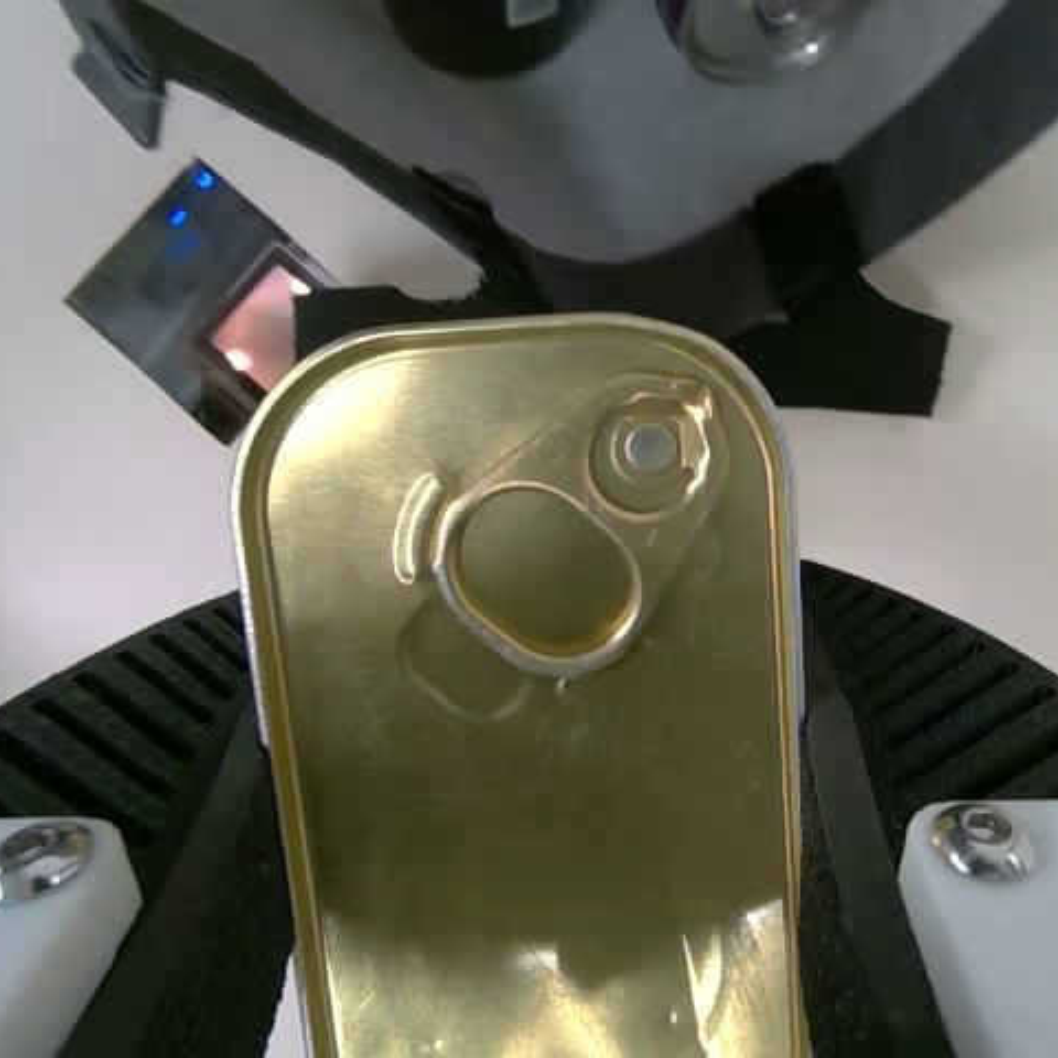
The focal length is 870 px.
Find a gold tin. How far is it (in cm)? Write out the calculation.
Position in the image: (519, 530)
Endpoints: (258, 696), (795, 683)
Size in the image = √((795 − 258)² + (696 − 683)²) = 537 px
True size ≈ 5.3 cm
Distance from the camera = focal length × true size ÷ size in the image = 870 × 5.3 ÷ 537 = 8.6 cm
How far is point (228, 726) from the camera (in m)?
0.084
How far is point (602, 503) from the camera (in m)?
0.084
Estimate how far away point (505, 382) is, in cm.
8.3
